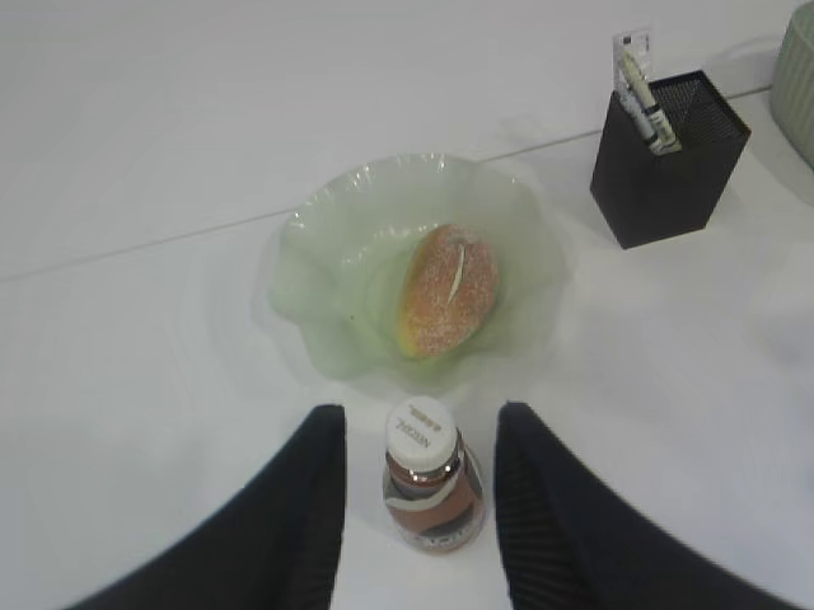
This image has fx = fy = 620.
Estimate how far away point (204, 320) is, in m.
0.515
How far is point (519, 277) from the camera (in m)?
0.477
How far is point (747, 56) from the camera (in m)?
0.626
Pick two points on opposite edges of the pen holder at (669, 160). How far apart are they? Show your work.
Actual size ≈ 12.9 cm
Edge pixels: (591, 180), (749, 135)
Size in the image = sqrt((749 - 591)^2 + (180 - 135)^2) = 164 px
